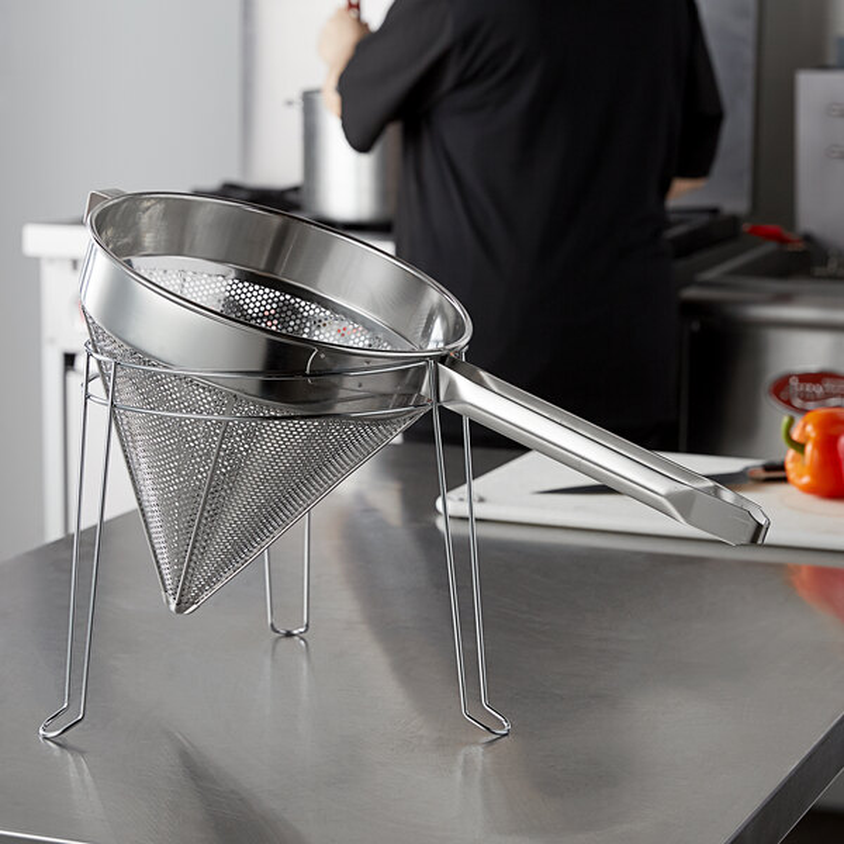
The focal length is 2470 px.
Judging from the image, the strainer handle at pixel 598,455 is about 21 centimetres long.
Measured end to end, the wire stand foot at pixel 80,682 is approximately 24 centimetres.
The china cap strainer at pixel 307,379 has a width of 26 centimetres.
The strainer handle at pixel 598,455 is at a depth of 144 centimetres.
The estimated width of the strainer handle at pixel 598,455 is 3 centimetres.
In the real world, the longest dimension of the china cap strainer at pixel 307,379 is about 45 centimetres.
